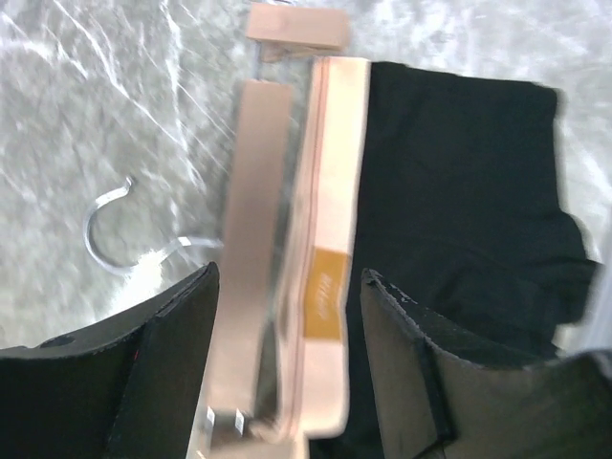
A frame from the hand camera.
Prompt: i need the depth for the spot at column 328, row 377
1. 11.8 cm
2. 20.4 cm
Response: 2

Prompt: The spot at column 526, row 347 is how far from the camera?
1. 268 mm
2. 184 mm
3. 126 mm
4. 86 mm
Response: 1

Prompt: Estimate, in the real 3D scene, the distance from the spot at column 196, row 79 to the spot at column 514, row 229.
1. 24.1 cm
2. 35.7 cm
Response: 1

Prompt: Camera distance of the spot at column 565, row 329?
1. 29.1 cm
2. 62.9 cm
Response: 1

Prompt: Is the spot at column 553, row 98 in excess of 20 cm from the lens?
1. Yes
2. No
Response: 1

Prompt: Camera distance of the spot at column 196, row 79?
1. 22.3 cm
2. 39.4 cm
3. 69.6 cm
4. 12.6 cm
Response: 1

